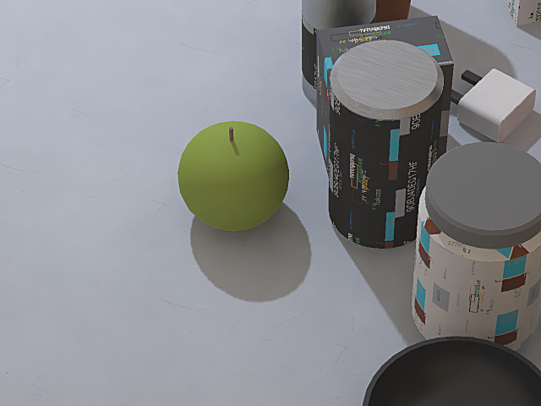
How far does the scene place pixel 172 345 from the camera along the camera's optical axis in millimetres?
969

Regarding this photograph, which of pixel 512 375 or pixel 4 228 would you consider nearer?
pixel 512 375

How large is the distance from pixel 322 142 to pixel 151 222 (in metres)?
0.124

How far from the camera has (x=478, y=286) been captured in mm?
901

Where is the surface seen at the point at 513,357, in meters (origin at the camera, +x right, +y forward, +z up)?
(0.137, 0.920, -0.087)

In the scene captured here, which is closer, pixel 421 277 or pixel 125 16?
pixel 421 277

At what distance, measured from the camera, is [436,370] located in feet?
3.060

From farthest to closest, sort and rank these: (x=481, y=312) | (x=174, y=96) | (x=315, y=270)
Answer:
(x=174, y=96)
(x=315, y=270)
(x=481, y=312)

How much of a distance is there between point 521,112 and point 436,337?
0.216m

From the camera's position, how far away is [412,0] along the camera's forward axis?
1171 mm

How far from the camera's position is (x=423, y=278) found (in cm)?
92.8

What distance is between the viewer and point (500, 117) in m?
1.062

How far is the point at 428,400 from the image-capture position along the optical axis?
931 mm

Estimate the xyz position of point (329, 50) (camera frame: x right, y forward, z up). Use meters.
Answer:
(0.036, 1.006, 0.094)

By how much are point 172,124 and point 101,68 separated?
75mm

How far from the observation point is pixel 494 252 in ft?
2.900

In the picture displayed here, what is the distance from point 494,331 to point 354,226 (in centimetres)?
12.0
